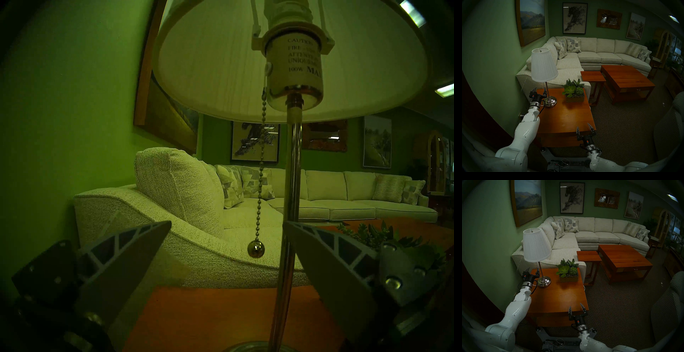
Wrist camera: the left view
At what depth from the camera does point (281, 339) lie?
0.444 feet

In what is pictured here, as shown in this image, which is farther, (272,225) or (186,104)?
(272,225)

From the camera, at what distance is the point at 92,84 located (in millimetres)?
445

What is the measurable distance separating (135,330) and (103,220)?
25.7 cm

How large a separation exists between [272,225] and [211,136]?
187.2cm

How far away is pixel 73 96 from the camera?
0.380 meters

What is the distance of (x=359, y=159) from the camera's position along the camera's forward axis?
9.321 ft

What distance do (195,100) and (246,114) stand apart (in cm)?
8.4

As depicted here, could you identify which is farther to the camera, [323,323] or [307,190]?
[307,190]

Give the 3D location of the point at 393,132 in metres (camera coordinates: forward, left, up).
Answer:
(2.785, -3.245, 0.815)

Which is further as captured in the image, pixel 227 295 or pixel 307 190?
pixel 307 190

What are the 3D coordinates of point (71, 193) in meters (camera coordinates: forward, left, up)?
(0.402, 0.416, -0.049)

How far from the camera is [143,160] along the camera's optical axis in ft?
1.603

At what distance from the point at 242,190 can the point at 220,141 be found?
93.6 cm

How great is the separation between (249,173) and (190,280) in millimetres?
1950

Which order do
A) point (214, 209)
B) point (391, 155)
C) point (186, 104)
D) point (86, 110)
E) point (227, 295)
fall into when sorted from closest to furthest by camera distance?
point (186, 104) → point (227, 295) → point (86, 110) → point (214, 209) → point (391, 155)

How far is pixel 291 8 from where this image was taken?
0.110 m

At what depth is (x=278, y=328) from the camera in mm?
135

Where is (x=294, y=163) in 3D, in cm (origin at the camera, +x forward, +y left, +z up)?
(13.5, -5.5, 0.9)

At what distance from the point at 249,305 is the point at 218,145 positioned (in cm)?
252.2

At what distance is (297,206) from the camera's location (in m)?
0.135

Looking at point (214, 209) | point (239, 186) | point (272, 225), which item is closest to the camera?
point (214, 209)

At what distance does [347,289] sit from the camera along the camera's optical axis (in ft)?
0.195
